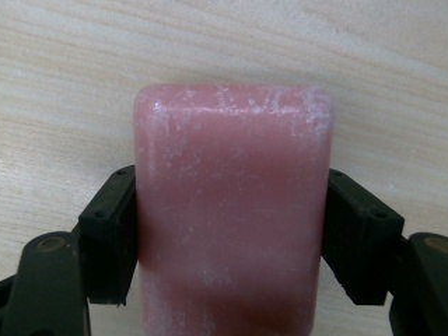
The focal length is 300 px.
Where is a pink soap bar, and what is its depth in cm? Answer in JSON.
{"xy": [231, 140], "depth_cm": 7.3}
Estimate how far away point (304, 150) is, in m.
0.073
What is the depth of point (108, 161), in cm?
10.9
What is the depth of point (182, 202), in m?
0.078
